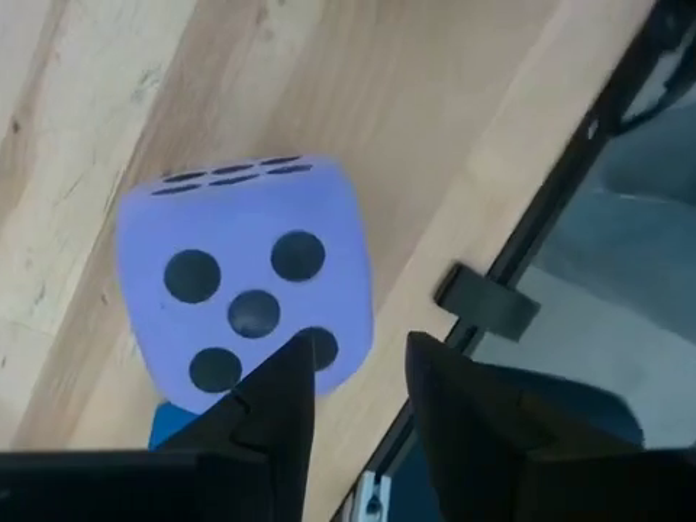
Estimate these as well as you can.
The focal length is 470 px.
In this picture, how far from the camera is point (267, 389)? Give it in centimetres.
Approximately 7.5 cm.
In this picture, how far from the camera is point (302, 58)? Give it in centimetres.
Approximately 20.3 cm.
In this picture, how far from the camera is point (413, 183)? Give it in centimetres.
Approximately 23.4 cm.
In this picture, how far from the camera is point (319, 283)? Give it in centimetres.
Approximately 15.2 cm.
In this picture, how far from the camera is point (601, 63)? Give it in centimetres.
Approximately 23.6 cm.
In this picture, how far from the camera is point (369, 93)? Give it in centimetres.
Approximately 21.4 cm.
